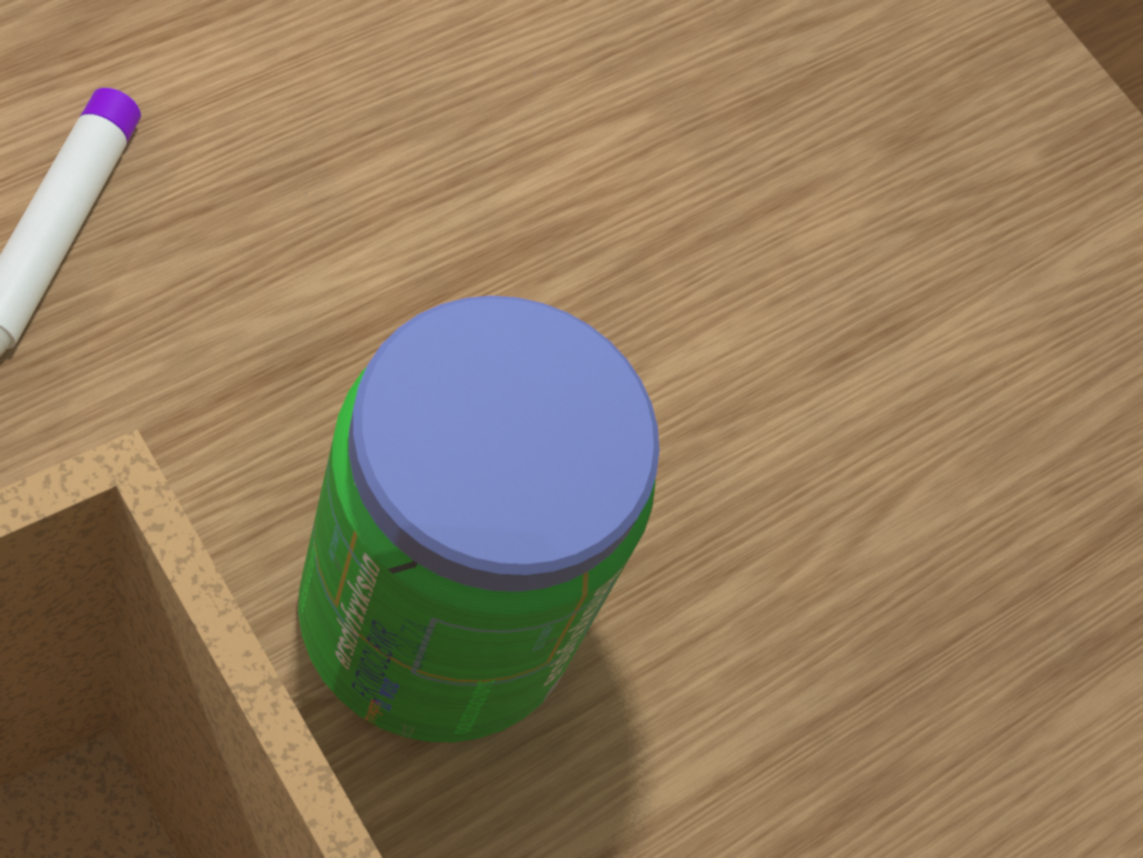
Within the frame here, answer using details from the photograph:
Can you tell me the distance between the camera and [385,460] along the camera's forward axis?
1.683 feet

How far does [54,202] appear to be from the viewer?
0.65 m

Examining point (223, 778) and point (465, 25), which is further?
point (465, 25)

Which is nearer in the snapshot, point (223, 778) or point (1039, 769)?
point (223, 778)

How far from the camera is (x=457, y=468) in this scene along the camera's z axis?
0.52 meters

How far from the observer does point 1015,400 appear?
0.71 meters

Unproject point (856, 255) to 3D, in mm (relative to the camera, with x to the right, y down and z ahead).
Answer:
(100, -61, 729)

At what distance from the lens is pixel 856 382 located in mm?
705

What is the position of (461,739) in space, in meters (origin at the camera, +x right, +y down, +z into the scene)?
(-0.032, 0.091, 0.612)

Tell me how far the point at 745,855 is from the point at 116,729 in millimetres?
188

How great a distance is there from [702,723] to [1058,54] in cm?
31.2

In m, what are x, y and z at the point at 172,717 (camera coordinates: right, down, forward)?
(-0.097, 0.070, 0.505)

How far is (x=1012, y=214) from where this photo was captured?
75.0cm

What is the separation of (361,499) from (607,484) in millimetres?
62

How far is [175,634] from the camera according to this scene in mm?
462

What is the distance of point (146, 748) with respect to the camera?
1.829ft

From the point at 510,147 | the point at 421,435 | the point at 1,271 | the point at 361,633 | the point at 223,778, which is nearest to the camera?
the point at 223,778

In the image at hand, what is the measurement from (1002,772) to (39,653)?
0.30 m

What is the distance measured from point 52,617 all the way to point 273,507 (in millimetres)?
150

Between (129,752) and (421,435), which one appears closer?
(421,435)

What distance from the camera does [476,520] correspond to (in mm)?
511

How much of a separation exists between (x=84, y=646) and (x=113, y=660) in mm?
20

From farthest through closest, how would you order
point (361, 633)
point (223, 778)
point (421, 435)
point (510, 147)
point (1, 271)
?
point (510, 147) → point (1, 271) → point (361, 633) → point (421, 435) → point (223, 778)
